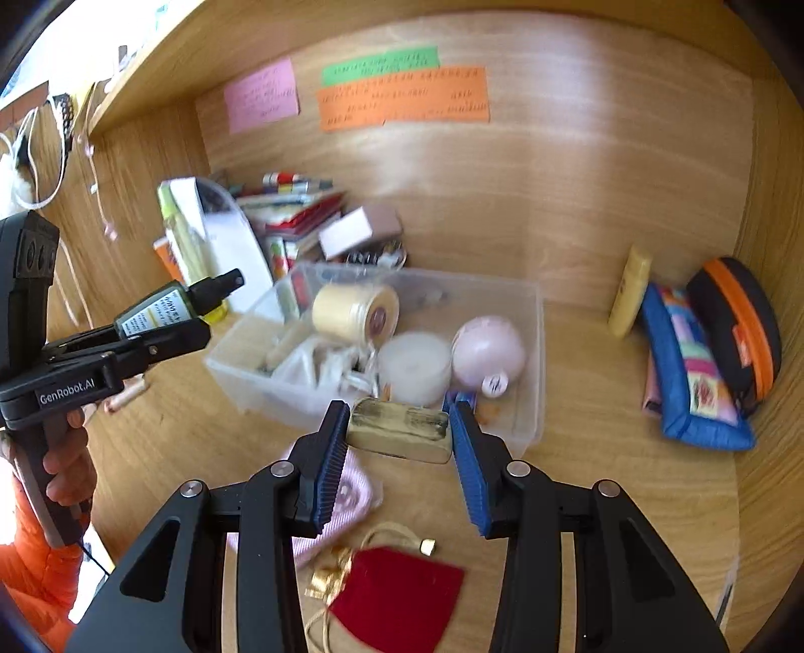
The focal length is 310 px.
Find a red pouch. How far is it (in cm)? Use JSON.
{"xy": [397, 597], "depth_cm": 13.8}
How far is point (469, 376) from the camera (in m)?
0.243
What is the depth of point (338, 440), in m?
0.100
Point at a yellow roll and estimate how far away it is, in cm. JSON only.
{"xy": [352, 311], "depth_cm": 27.1}
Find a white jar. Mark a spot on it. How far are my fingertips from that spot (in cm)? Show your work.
Where the fingertips would meet: pixel (399, 419), depth ≈ 12.9 cm
White jar: pixel (415, 367), depth ≈ 25.3 cm
Ahead = object depth − fingertip depth = 25.3 − 12.9 = 12.4 cm
Right of the fingertips ≈ 1.4 cm
Down from the fingertips ≈ -0.9 cm
Straight-line distance = √(ahead² + right² + down²) = √(12.4² + 1.4² + (-0.9)²) = 12.5 cm
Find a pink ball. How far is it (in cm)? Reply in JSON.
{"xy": [487, 352], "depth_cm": 23.0}
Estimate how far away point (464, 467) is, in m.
0.090
